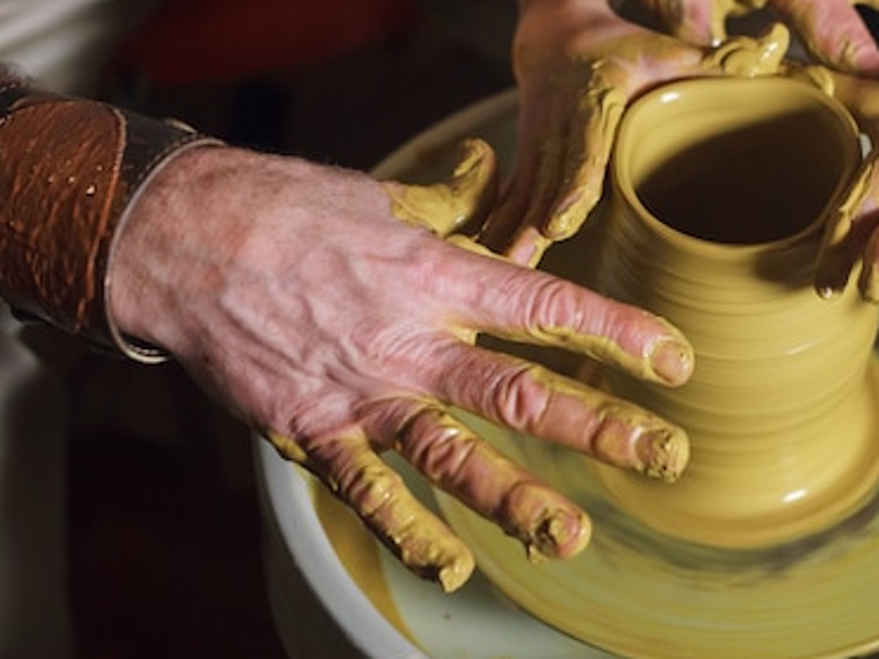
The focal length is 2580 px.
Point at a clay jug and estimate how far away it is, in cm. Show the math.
Position in the image: (747, 310)
Edge pixels: (714, 79), (776, 542)
Apparent size = √((776 - 714)² + (542 - 79)²) = 467 px
Actual size ≈ 18.1 cm
Distance = focal length · actual size / apparent size = 2580 · 18.1 / 467 = 100.0 cm
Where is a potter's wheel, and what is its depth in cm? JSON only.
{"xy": [821, 572], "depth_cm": 101.4}
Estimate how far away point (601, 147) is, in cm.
98.6
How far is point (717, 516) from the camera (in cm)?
103.5
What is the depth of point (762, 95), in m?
0.992
